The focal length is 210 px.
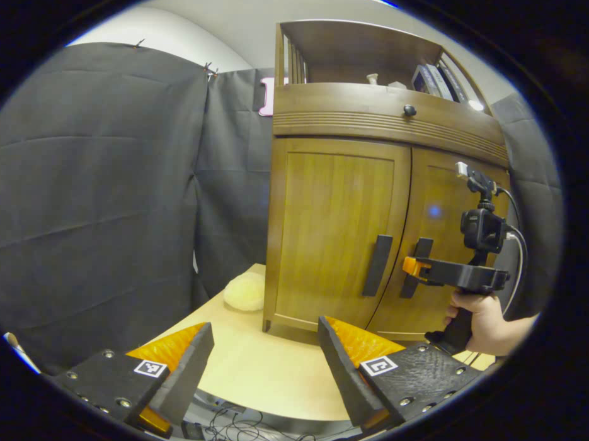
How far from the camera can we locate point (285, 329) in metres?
0.593

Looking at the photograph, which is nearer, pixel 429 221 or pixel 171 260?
pixel 429 221

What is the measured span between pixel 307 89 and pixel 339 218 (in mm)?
328

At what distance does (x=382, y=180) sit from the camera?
360mm

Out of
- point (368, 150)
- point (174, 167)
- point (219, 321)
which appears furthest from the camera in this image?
point (174, 167)

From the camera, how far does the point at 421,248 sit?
358 millimetres

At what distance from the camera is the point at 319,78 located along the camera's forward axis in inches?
24.69

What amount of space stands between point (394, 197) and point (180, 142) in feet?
3.242

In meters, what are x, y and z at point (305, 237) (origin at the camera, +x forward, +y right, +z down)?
(0.424, 0.025, 0.041)

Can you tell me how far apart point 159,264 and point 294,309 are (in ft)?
2.368

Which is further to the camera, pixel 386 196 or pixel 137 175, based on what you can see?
pixel 137 175

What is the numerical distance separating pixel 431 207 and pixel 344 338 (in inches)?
14.25

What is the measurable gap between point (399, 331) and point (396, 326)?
0.115 ft

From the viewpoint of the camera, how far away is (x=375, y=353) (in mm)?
89

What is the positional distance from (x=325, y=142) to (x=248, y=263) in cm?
94.5

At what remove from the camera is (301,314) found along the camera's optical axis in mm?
481

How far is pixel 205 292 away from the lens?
1093 mm

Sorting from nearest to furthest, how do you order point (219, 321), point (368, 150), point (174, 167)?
point (368, 150), point (219, 321), point (174, 167)

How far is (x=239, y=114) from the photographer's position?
0.948 meters

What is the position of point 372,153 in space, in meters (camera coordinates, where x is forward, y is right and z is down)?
(0.351, 0.156, -0.146)

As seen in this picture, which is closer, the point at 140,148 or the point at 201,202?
the point at 140,148

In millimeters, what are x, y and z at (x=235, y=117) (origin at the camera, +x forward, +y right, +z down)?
(952, -304, -660)

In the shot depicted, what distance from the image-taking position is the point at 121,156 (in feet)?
1.874
